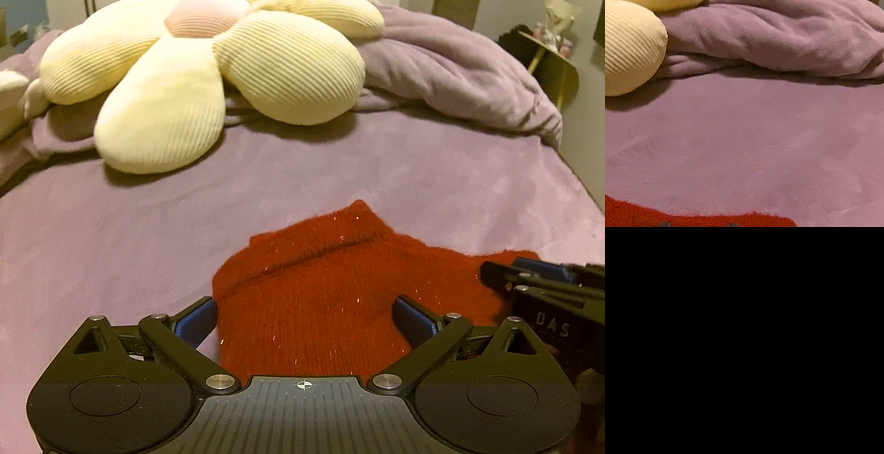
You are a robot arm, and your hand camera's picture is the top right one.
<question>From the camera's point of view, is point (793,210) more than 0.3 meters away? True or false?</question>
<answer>false</answer>
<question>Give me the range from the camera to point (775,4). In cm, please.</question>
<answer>~39.5 centimeters</answer>
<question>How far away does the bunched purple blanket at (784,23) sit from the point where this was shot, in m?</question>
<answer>~0.382 meters</answer>
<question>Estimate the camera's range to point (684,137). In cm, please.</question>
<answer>~27.8 centimeters</answer>
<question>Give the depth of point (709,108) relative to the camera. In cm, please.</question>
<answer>~32.3 centimeters</answer>
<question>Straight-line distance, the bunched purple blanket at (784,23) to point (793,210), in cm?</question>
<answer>~28.0 centimeters</answer>
